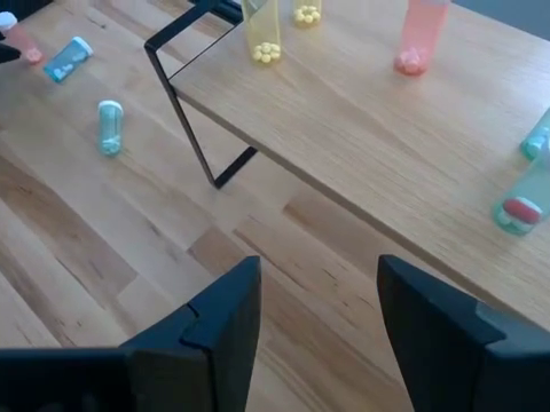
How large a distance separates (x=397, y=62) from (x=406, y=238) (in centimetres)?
13.3

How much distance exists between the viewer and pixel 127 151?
17.01 inches

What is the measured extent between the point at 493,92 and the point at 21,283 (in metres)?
0.439

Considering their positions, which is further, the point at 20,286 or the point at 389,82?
the point at 20,286

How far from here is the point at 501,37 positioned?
0.267 m

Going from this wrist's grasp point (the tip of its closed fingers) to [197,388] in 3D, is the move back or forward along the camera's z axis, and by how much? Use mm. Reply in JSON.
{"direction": "back", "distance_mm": 55}

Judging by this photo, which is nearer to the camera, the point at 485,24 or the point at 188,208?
the point at 485,24

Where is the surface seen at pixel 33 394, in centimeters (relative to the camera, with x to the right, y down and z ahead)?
(-2.4, 1.8, 3.7)

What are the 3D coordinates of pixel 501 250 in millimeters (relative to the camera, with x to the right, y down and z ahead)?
(120, 23, 191)

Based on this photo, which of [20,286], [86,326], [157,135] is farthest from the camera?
[157,135]

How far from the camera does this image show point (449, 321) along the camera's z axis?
0.218 ft

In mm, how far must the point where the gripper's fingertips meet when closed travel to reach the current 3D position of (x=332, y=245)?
253

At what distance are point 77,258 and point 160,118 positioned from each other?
0.605ft

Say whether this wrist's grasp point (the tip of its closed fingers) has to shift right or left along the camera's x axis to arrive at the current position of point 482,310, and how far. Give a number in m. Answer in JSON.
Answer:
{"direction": "right", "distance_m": 0.024}

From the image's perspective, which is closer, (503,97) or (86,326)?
(503,97)

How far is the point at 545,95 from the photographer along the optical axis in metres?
0.238

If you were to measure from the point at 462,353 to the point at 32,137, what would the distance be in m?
0.519

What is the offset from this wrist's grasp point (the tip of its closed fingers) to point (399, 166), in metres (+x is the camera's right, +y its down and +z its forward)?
(0.060, -0.043, 0.113)

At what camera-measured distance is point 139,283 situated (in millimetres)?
356

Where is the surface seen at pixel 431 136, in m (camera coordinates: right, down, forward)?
(0.099, -0.044, 0.230)

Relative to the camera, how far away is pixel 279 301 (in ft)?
1.103

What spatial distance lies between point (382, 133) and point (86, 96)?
404mm

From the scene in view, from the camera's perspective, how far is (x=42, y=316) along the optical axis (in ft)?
1.145

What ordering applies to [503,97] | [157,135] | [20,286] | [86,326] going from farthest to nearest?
[157,135] → [20,286] → [86,326] → [503,97]

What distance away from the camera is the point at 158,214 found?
1.278 feet

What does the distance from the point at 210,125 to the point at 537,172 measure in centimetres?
35.0

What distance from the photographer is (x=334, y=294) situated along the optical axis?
335mm
